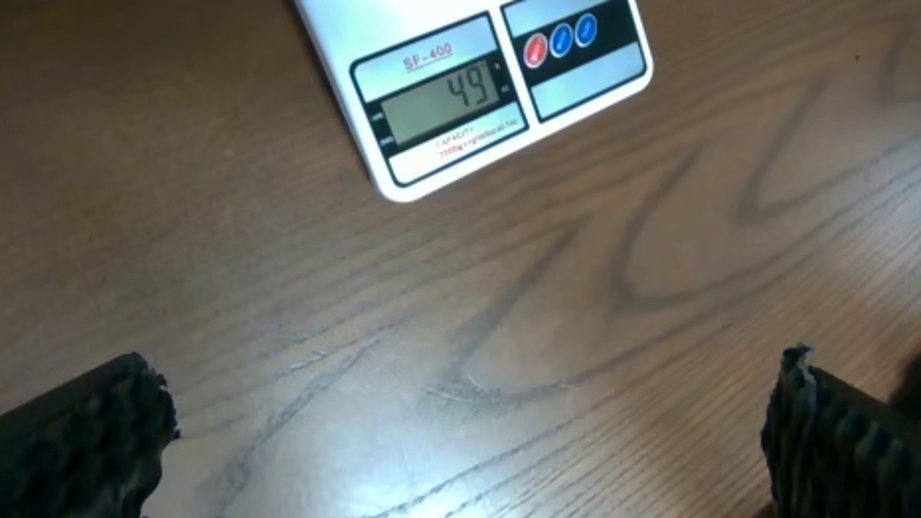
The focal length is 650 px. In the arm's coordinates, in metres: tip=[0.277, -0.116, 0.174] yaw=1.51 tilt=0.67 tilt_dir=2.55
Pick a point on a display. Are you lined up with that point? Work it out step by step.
Display: at (457, 93)
Going straight down, the gripper lands at: (303, 297)
Offset right in the picture ≈ 0.058 m
Offset up in the picture ≈ 0.087 m
Picture right, in the arm's axes = (cos(yaw), sin(yaw)) = (cos(1.51), sin(1.51)) = (0.061, 0.998)
Picture up, in the arm's axes = (-sin(yaw), cos(yaw)) = (-0.998, 0.061)
Move = offset right × picture right + offset up × picture up = 0.058 × (0.061, 0.998) + 0.087 × (-0.998, 0.061) = (-0.083, 0.063) m
New position = tip + move = (0.277, -0.116) + (-0.083, 0.063) = (0.194, -0.053) m
Length of the move = √((-0.083)² + 0.063²) = 0.104 m
Lined up (within 0.02 m)? 0.104 ≥ 0.02, so no
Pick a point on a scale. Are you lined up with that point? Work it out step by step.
Scale: at (465, 2)
Going straight down, the gripper lands at: (303, 297)
Offset right in the picture ≈ 0.058 m
Offset up in the picture ≈ 0.125 m
Picture right, in the arm's axes = (cos(yaw), sin(yaw)) = (cos(1.51), sin(1.51)) = (0.061, 0.998)
Picture up, in the arm's axes = (-sin(yaw), cos(yaw)) = (-0.998, 0.061)
Move = offset right × picture right + offset up × picture up = 0.058 × (0.061, 0.998) + 0.125 × (-0.998, 0.061) = (-0.121, 0.066) m
New position = tip + move = (0.277, -0.116) + (-0.121, 0.066) = (0.156, -0.050) m
Length of the move = √((-0.121)² + 0.066²) = 0.138 m
Lined up (within 0.02 m)? 0.138 ≥ 0.02, so no
